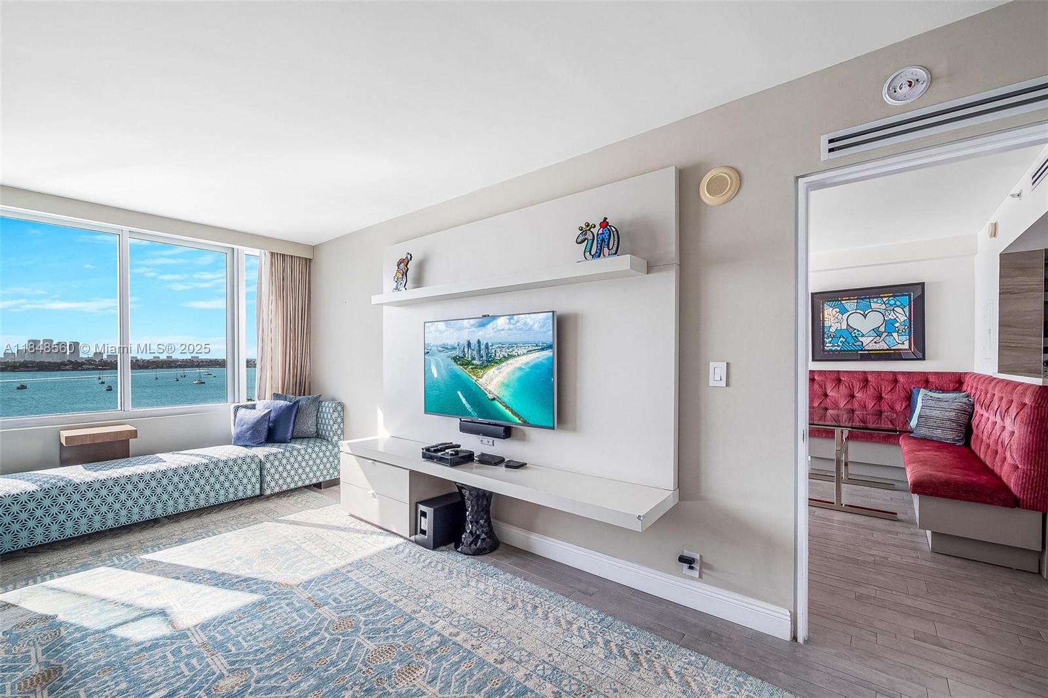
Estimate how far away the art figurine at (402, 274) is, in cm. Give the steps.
Edges: (407, 252), (400, 291)
Real span ~ 30.8 cm
Apparent span = sqrt((407 - 400)**2 + (291 - 252)**2) = 40 px
Focal length ~ 410 px
Distance = focal length * real span / apparent span = 410 * 30.8 / 40 = 315.7 cm
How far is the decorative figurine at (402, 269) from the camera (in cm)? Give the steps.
Edges: (407, 252), (400, 291)
Real span ~ 30.9 cm
Apparent span = sqrt((407 - 400)**2 + (291 - 252)**2) = 40 px
Distance = focal length * real span / apparent span = 410 * 30.9 / 40 = 316.7 cm
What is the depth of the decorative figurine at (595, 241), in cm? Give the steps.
Edges: (575, 239), (620, 239)
Real span ~ 23.5 cm
Apparent span = 620 - 575 = 45 px
Distance = focal length * real span / apparent span = 410 * 23.5 / 45 = 214.1 cm
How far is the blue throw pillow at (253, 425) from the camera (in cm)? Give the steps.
Edges: (232, 427), (268, 427)
Real span ~ 33.2 cm
Apparent span = 268 - 232 = 36 px
Distance = focal length * real span / apparent span = 410 * 33.2 / 36 = 378.1 cm
